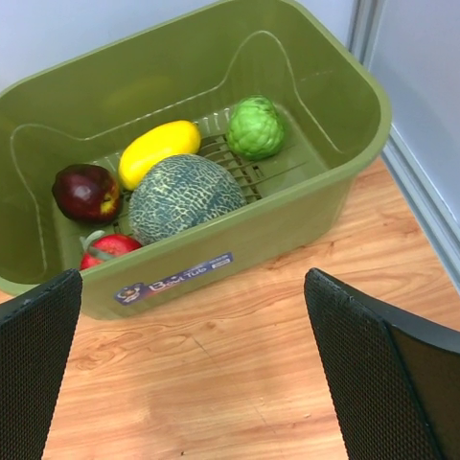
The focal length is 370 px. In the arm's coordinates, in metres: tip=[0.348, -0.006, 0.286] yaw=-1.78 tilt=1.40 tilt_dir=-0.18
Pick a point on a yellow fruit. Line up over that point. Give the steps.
Yellow fruit: pixel (175, 138)
Going straight down, the gripper lands at: (245, 379)
Offset right in the picture ≈ -0.061 m
Offset up in the picture ≈ 0.269 m
Picture right, in the arm's axes = (cos(yaw), sin(yaw)) = (cos(-1.78), sin(-1.78)) = (-0.208, -0.978)
Picture up, in the arm's axes = (-sin(yaw), cos(yaw)) = (0.978, -0.208)
Move = offset right · picture right + offset up · picture up = -0.061 · (-0.208, -0.978) + 0.269 · (0.978, -0.208) = (0.276, 0.004) m
Goal = tip + move = (0.348, -0.006) + (0.276, 0.004) = (0.624, -0.002) m
Length of the move = √(0.276² + 0.004²) = 0.276 m
Lined up already (within 0.02 m)? 0.276 ≥ 0.02, so no
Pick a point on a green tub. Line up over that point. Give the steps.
Green tub: pixel (188, 67)
Going straight down, the gripper lands at: (245, 379)
Offset right in the picture ≈ -0.039 m
Offset up in the picture ≈ 0.356 m
Picture right, in the arm's axes = (cos(yaw), sin(yaw)) = (cos(-1.78), sin(-1.78)) = (-0.208, -0.978)
Picture up, in the arm's axes = (-sin(yaw), cos(yaw)) = (0.978, -0.208)
Move = offset right · picture right + offset up · picture up = -0.039 · (-0.208, -0.978) + 0.356 · (0.978, -0.208) = (0.356, -0.036) m
Goal = tip + move = (0.348, -0.006) + (0.356, -0.036) = (0.704, -0.042) m
Length of the move = √(0.356² + (-0.036)²) = 0.358 m
Lined up already (within 0.02 m)? 0.358 ≥ 0.02, so no
